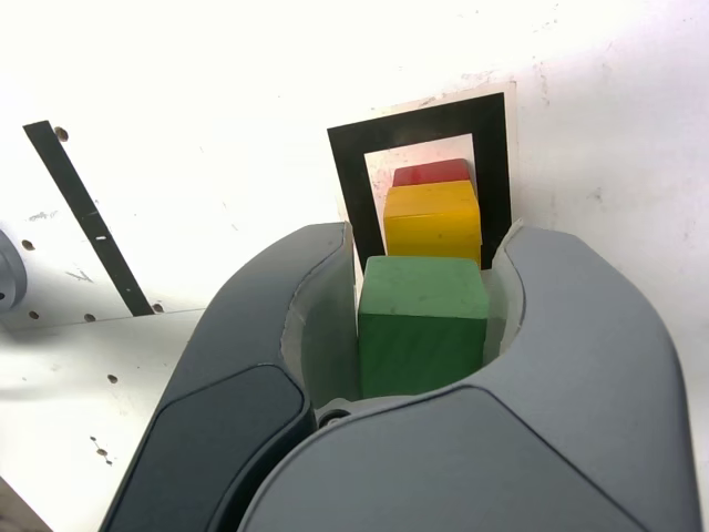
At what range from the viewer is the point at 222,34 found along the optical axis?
229 mm

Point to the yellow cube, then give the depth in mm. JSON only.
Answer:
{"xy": [433, 220], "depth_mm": 182}

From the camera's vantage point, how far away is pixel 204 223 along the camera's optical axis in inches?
11.34

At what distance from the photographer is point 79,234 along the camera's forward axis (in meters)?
0.306

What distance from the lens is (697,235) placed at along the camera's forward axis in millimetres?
248

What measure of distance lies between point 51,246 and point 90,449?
0.797ft

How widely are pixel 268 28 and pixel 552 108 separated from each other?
6.07 inches

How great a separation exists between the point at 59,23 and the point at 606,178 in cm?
31.5

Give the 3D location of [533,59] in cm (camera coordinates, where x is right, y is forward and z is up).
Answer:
(9.1, 21.5, 10.4)

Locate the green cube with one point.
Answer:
[424, 321]

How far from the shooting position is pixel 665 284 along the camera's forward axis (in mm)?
265

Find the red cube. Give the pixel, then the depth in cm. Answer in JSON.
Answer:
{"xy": [433, 173], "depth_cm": 23.8}

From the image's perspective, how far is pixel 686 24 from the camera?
0.200 m

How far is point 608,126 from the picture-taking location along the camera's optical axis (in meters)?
0.226

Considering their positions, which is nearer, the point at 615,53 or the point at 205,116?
the point at 615,53

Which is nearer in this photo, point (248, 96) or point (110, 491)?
point (248, 96)

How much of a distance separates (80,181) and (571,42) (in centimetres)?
30.2

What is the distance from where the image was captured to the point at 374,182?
25.8 centimetres

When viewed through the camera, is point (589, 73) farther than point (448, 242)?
Yes

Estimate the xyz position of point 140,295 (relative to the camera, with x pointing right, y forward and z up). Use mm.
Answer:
(-160, 327, -22)
